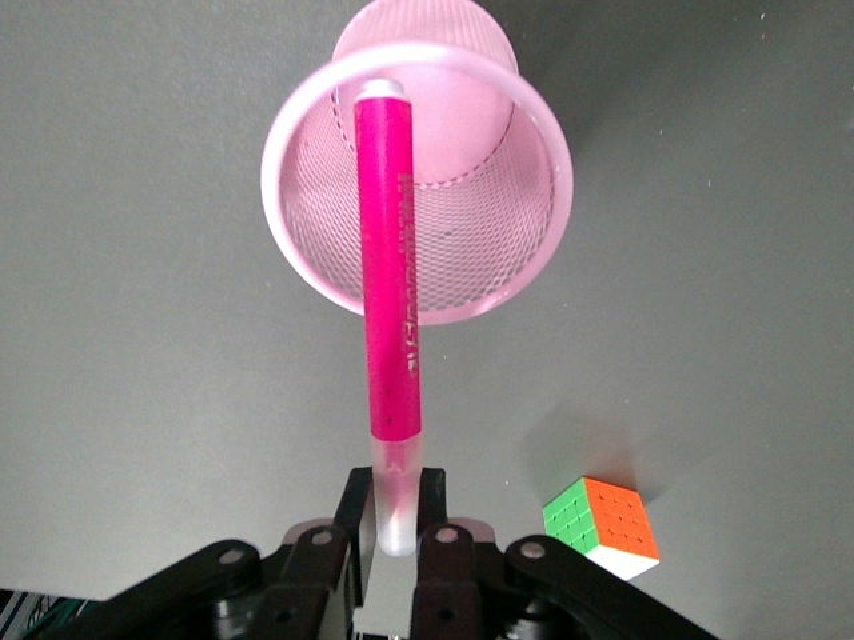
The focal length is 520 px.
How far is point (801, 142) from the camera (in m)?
0.235
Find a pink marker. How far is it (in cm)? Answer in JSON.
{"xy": [383, 110], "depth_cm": 12.4}
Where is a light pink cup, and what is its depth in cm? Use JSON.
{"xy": [494, 166], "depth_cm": 22.8}
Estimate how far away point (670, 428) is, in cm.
37.9
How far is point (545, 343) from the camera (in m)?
0.323
